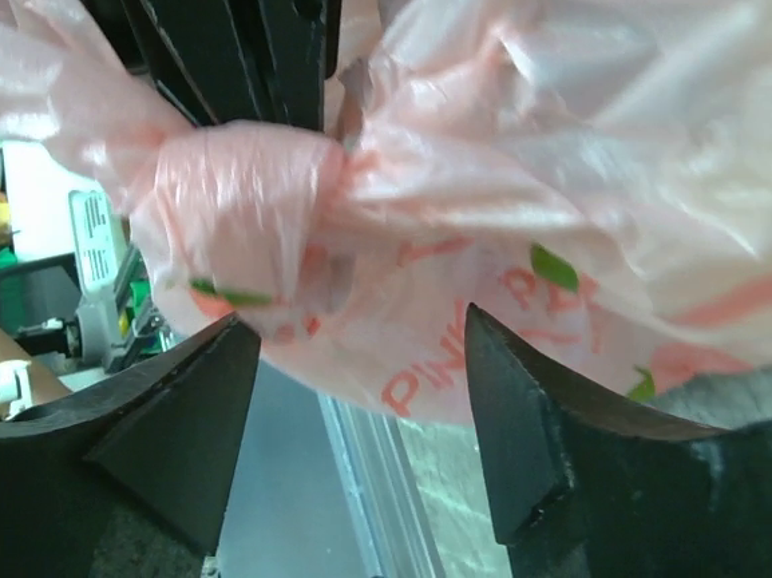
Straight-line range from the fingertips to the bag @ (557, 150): 7.1 centimeters.
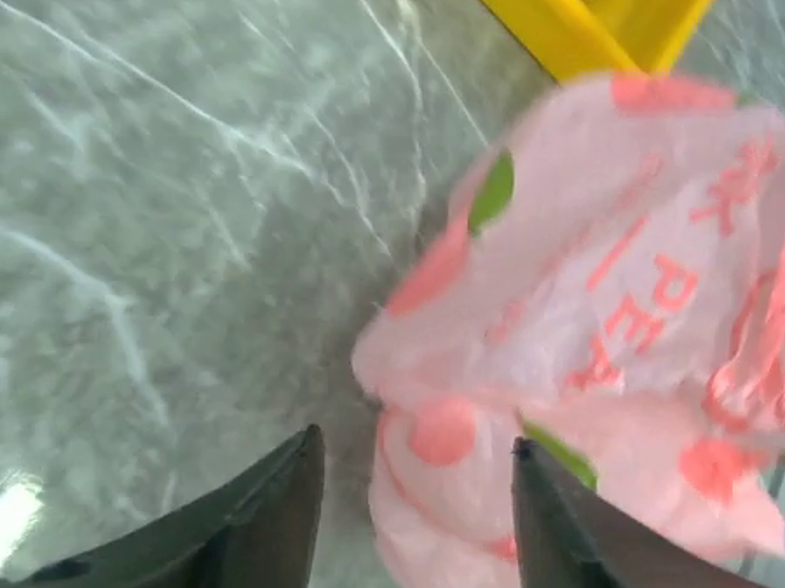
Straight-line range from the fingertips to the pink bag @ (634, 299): 12.6 centimeters.
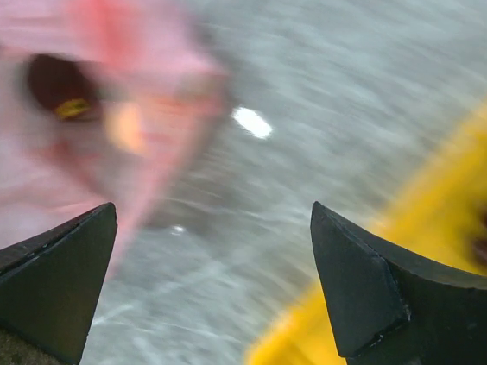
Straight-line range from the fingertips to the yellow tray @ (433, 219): 28.6 centimeters.
